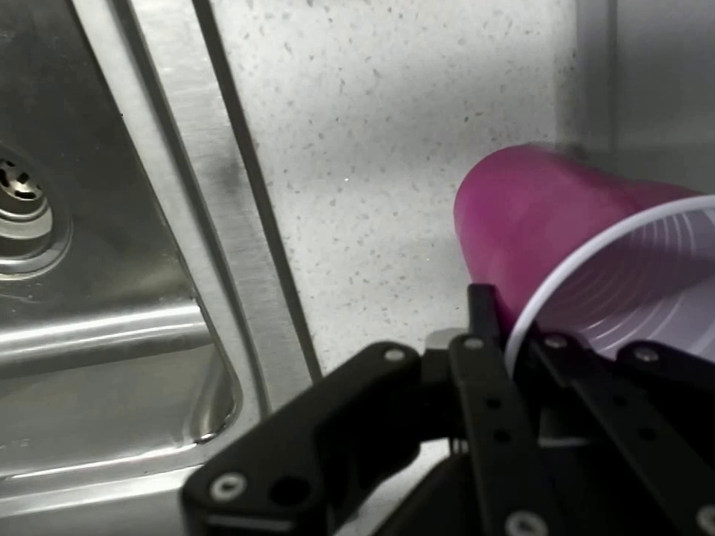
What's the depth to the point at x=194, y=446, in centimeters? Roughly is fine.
35
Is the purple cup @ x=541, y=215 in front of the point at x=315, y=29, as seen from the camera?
Yes.
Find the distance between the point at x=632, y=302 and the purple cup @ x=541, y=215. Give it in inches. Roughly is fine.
3
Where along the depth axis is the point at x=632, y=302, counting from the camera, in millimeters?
196
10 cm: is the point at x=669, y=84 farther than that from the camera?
Yes.
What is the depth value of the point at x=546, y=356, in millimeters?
122
